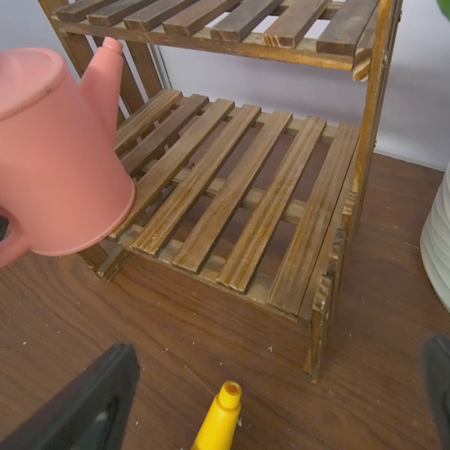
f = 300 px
The Euclidean distance from the gripper fingertips to the dark wooden shelf rack near <245, 195> is 18.4 cm.
